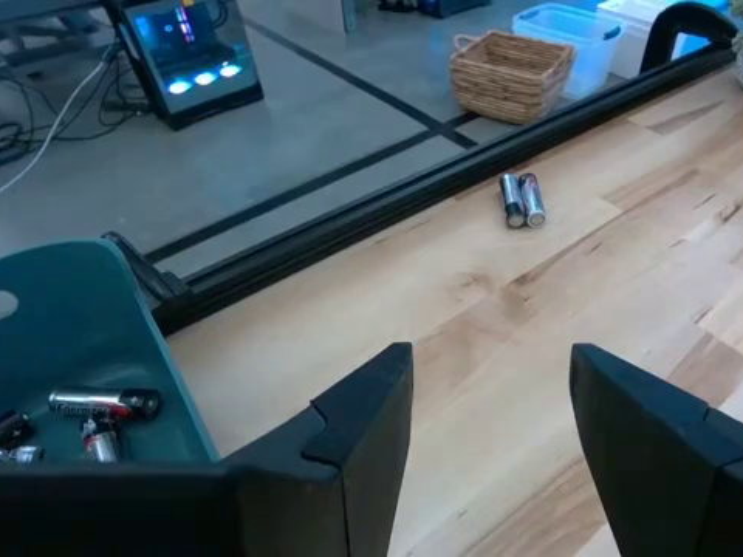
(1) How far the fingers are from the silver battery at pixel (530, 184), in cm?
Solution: 27.7
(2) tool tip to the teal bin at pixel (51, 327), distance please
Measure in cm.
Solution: 23.7
